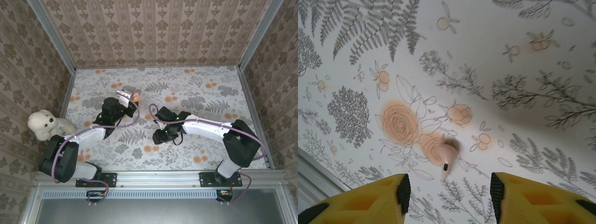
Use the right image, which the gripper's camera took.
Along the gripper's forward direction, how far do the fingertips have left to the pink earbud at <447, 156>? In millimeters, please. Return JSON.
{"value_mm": 42}
